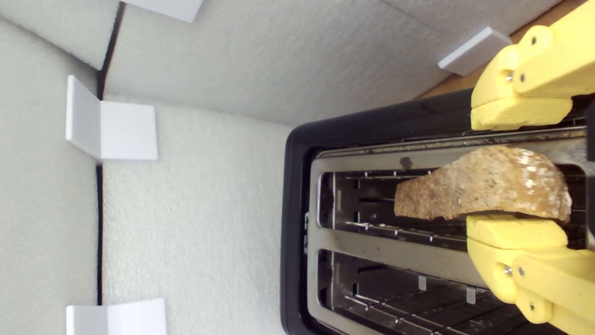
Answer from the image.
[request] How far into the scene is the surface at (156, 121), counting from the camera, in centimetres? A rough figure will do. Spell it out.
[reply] Forty-seven centimetres
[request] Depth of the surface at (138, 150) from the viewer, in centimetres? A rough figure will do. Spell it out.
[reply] Forty-four centimetres
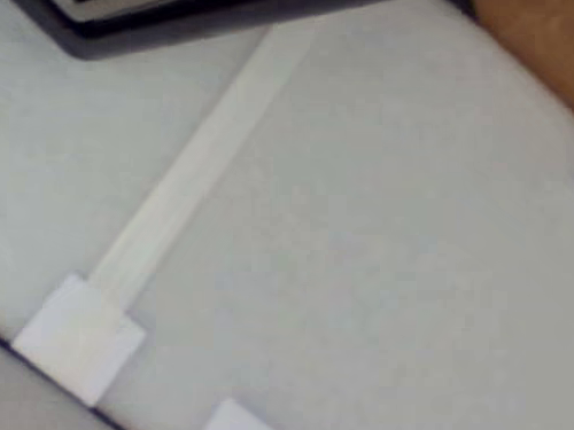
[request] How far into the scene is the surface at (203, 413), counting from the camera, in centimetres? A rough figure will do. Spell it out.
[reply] Sixty-five centimetres
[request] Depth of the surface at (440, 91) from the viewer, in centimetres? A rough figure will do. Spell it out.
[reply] Seventy-eight centimetres
